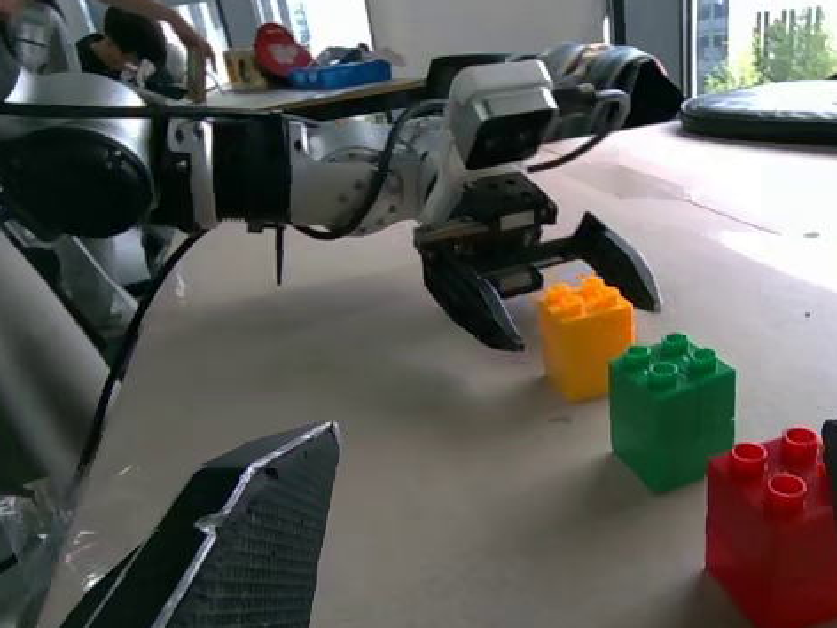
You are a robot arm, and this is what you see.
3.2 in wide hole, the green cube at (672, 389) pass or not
Yes.
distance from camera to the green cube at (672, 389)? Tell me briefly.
Relative to the camera, the green cube at (672, 389) sits at a depth of 21.5 cm.
